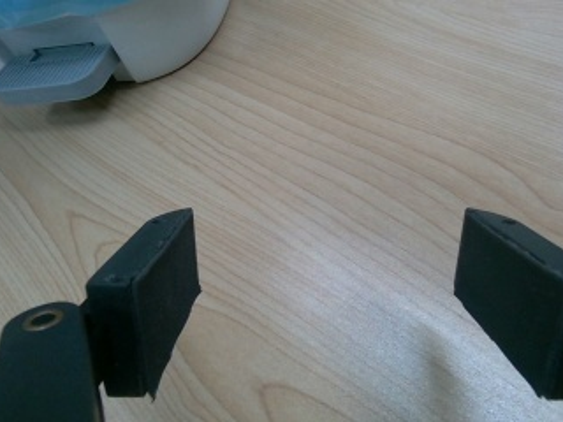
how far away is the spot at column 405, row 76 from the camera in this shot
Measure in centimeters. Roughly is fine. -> 20 centimeters
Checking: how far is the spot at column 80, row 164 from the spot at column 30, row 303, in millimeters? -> 80 millimeters
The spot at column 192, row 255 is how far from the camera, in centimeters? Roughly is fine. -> 10 centimeters
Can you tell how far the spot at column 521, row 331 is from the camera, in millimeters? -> 75 millimeters
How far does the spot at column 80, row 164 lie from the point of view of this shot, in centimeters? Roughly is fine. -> 21 centimeters
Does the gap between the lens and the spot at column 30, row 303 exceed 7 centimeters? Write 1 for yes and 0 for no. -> 1
